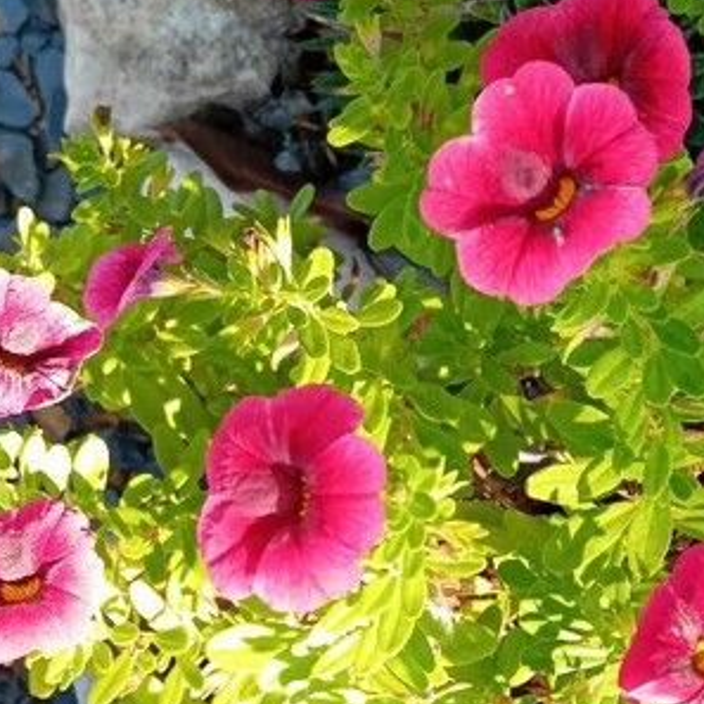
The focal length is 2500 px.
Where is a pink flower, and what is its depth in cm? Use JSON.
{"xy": [541, 183], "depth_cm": 29.7}
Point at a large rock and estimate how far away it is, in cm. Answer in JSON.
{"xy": [157, 8], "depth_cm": 48.3}
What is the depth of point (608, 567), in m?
0.343
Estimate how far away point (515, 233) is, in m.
0.298
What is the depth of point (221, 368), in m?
0.360
